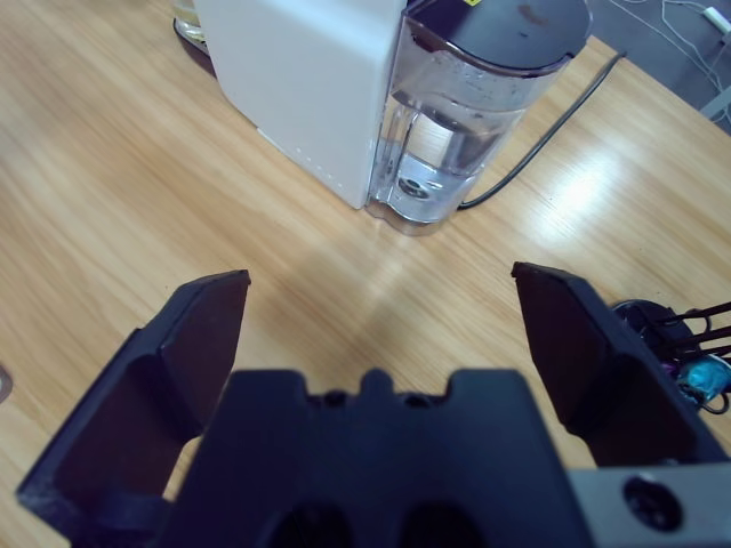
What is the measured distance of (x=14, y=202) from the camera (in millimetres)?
264

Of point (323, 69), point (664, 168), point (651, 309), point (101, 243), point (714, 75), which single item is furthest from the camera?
point (714, 75)

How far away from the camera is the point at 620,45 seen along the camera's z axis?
1684 millimetres

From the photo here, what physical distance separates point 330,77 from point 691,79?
244.4 centimetres

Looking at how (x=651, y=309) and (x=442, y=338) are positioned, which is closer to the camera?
(x=442, y=338)

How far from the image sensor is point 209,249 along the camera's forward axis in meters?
0.28

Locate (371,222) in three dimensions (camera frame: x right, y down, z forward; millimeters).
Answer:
(-3, -61, 305)

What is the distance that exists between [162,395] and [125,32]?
17.29 inches

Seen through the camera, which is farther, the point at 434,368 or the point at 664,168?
the point at 664,168

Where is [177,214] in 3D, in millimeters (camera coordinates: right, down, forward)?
(-164, -63, 281)

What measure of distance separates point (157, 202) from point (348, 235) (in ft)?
0.53

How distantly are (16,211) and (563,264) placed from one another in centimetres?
47.1

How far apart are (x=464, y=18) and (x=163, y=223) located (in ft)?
0.84

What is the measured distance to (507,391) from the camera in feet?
0.18

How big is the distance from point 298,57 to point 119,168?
0.19m

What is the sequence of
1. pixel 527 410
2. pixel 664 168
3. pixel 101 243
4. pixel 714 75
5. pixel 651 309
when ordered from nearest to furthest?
pixel 527 410 → pixel 101 243 → pixel 651 309 → pixel 664 168 → pixel 714 75

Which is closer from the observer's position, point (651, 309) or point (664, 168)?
point (651, 309)

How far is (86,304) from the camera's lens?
0.816 ft

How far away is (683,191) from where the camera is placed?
37.3cm

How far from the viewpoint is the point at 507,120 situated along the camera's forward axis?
180 mm

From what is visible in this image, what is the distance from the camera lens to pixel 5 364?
8.96 inches

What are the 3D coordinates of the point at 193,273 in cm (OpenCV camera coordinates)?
(-14.3, -1.3, 26.8)

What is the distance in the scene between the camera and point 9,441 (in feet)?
0.70
